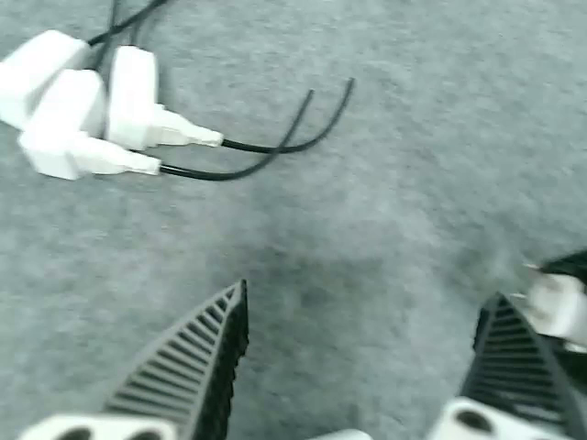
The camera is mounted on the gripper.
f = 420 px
In the actual world, pixel <348, 72> is how far from pixel <346, 371>? I need it in millimeters.
147
Depth estimate for pixel <268, 332>, please. I need it in millimeters.
183
What's the range from the camera to pixel <348, 72>? I need it in millimeters.
214
